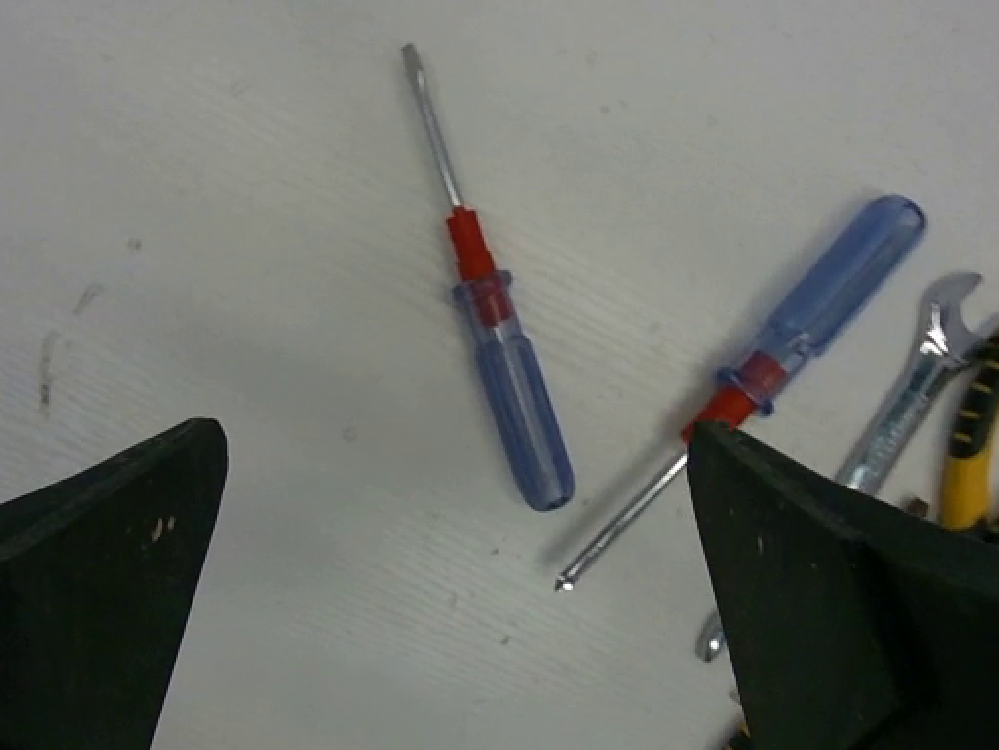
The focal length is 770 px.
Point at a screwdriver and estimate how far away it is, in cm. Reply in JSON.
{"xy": [510, 374], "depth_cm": 25.1}
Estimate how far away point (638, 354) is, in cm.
27.3
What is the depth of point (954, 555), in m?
0.081
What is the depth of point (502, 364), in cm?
25.0
